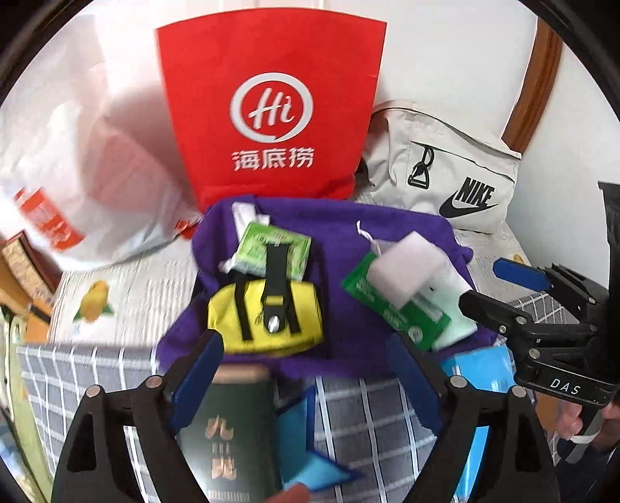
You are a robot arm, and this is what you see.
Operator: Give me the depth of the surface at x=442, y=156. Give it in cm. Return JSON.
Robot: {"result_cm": 27.2}
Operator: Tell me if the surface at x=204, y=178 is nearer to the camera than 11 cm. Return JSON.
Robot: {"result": false}
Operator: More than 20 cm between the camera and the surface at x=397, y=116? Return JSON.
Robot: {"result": true}
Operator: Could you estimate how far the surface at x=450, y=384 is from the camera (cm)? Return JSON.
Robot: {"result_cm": 6.7}
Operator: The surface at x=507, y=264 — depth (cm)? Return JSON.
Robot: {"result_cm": 15.1}
